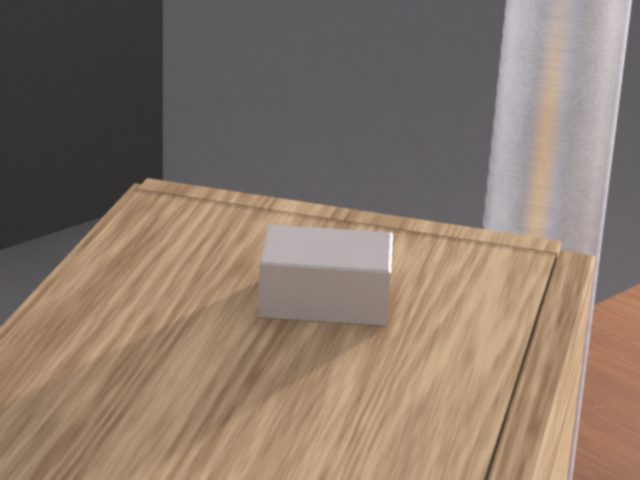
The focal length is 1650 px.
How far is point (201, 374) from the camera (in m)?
0.548
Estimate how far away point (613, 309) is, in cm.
170.2
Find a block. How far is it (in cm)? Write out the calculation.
Location: (325, 275)
Edges: (260, 270), (389, 279)
Span in pixels = sqrt((389 - 260)**2 + (279 - 270)**2) = 129 px
Real span ~ 4.5 cm
Distance from the camera = focal length * real span / span in pixels = 1650 * 4.5 / 129 = 57.6 cm
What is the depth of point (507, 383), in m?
0.551
